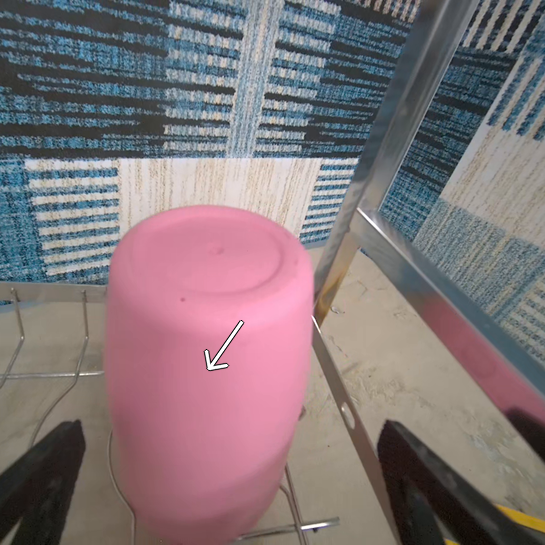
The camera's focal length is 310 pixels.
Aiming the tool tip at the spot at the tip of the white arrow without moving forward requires 4 millimetres to the left and 35 millimetres up.
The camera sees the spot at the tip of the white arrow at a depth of 73 millimetres.
